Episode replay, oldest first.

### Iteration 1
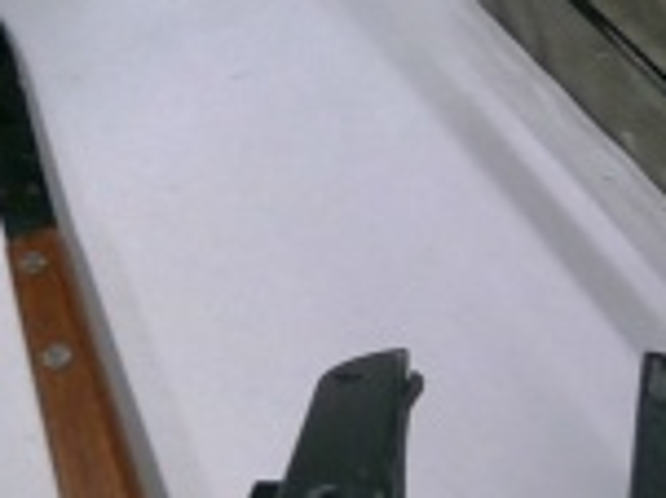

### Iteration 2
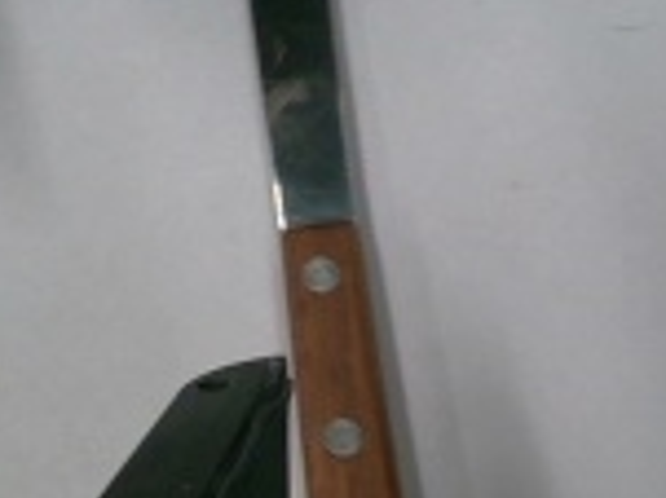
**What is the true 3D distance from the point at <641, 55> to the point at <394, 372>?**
About 7.3 centimeters.

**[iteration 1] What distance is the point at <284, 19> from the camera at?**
About 26.9 centimeters.

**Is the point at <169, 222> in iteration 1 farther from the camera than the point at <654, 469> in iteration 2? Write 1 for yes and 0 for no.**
1

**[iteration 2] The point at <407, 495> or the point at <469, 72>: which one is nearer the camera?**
The point at <407, 495>.

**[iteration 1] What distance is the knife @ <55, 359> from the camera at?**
About 20.8 centimeters.

